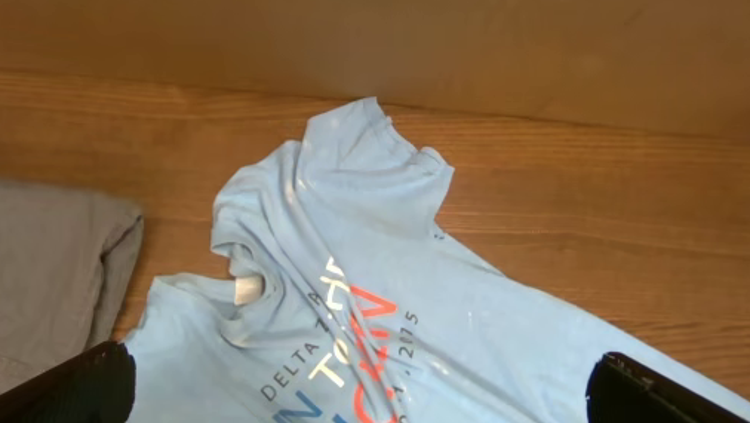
Fingertips: closer than 0.3 m to the fabric at (12,251)?
A. Yes
B. No
B. No
